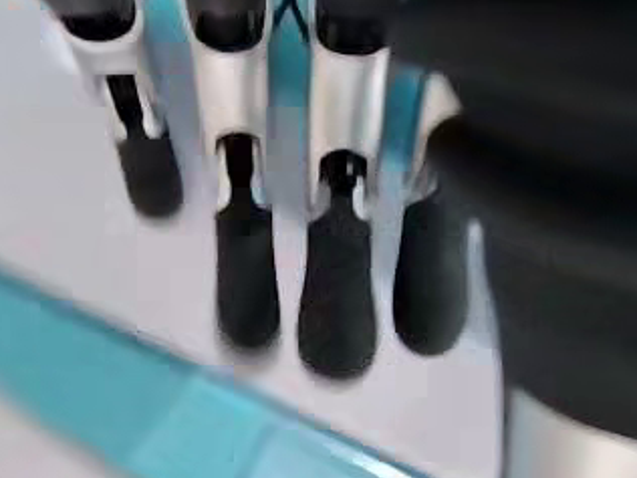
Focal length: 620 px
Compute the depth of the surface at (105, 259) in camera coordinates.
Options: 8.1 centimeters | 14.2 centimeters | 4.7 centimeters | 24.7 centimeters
14.2 centimeters
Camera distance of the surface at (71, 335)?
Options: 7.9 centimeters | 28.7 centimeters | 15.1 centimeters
15.1 centimeters
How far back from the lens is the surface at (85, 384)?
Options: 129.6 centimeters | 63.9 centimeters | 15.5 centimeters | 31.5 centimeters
15.5 centimeters
